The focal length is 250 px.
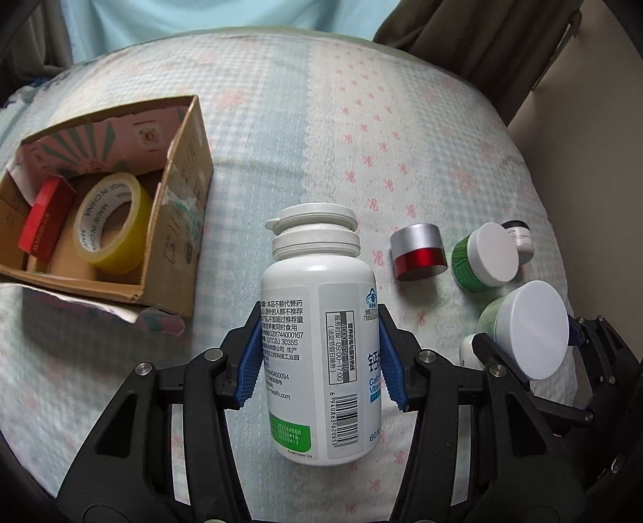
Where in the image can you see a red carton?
(43, 225)

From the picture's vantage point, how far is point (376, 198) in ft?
0.878

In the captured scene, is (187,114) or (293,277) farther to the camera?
(187,114)

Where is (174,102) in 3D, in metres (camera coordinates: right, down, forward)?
(-0.125, -0.122, 0.156)

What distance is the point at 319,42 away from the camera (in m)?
0.383

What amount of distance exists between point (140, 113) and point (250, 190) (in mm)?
141

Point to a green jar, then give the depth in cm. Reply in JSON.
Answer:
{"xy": [484, 259], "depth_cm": 20.7}

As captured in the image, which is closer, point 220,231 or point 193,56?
point 220,231

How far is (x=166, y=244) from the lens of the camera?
5.29 inches

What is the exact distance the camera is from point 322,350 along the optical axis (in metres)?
0.077

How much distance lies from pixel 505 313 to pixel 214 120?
0.356m

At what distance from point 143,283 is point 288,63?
1.358ft

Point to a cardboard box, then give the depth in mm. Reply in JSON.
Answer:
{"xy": [177, 225], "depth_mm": 152}

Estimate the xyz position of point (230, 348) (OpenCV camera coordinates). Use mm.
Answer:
(-34, 37, 81)

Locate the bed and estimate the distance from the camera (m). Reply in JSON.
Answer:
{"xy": [281, 133], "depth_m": 0.276}

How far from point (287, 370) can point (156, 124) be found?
0.749 feet

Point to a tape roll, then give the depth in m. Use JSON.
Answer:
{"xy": [115, 227], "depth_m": 0.200}

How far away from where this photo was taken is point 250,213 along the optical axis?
0.236 meters

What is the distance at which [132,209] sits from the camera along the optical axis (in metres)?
0.169

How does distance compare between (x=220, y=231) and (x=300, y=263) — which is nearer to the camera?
(x=300, y=263)

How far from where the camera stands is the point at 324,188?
10.22 inches

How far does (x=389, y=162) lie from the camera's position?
0.290 meters

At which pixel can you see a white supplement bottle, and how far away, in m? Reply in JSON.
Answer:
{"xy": [317, 334], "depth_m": 0.079}
